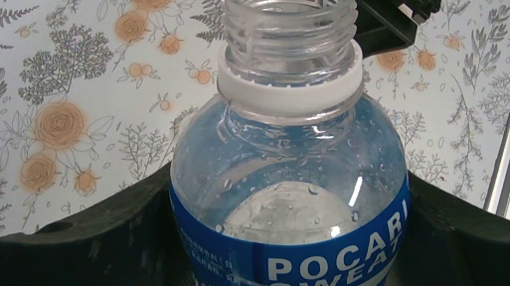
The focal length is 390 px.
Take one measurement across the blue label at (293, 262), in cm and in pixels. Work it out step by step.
True span ≈ 5.5 cm
Edge pixels: (193, 267), (391, 259)
Span in pixels = √((391 - 193)² + (267 - 259)²) = 198 px
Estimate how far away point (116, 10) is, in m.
0.360
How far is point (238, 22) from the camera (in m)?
0.094
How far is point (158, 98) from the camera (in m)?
0.347
